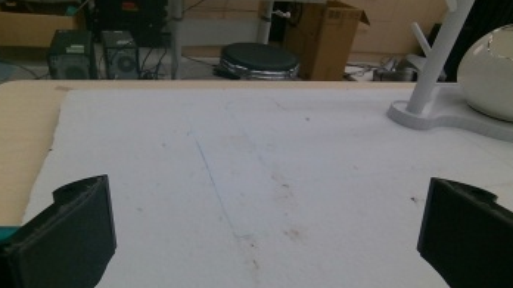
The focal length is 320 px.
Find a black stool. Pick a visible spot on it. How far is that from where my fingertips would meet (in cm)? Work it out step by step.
Where the fingertips would meet: pixel (263, 188), depth ≈ 11.2 cm
Black stool: pixel (252, 61), depth ≈ 116.7 cm
Forward = object depth − fingertip depth = 116.7 − 11.2 = 105.5 cm
Right of the fingertips ≈ 6.1 cm
Down from the fingertips ≈ -40.2 cm
Total distance = √(forward² + right² + down²) = √(105.5² + 6.1² + (-40.2)²) = 113.1 cm
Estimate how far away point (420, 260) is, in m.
0.22
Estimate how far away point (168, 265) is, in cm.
19.5
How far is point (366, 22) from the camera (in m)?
2.24
